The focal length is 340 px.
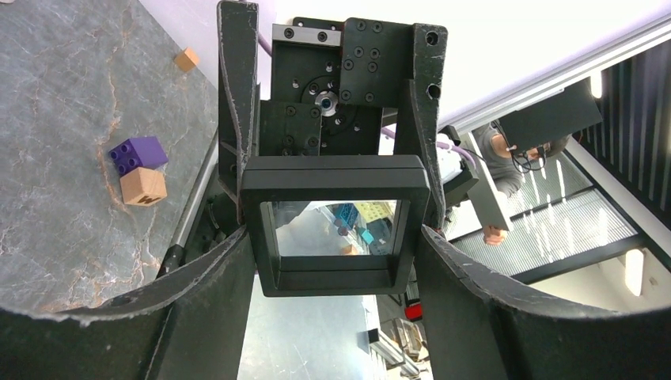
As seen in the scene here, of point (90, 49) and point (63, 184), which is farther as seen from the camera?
point (90, 49)

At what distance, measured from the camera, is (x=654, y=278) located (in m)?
3.503

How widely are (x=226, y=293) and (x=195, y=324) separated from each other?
0.071 feet

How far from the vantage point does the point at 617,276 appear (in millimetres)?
3753

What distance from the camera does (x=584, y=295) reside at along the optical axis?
12.480ft

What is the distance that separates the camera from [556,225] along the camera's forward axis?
3.993 metres

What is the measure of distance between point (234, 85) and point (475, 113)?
668 millimetres

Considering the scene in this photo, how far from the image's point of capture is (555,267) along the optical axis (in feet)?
12.654

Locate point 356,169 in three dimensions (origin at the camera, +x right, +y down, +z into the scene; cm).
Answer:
(0.6, -0.8, 12.7)

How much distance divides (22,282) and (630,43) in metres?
0.934

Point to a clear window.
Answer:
(336, 226)

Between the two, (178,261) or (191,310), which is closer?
(191,310)

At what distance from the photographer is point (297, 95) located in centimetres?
21.8

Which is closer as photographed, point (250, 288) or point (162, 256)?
point (250, 288)

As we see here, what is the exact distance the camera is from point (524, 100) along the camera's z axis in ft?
2.328

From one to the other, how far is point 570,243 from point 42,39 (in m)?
4.660

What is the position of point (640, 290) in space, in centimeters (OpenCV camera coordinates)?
(322.2, 106.2, 364.2)

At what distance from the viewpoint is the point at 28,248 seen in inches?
10.17
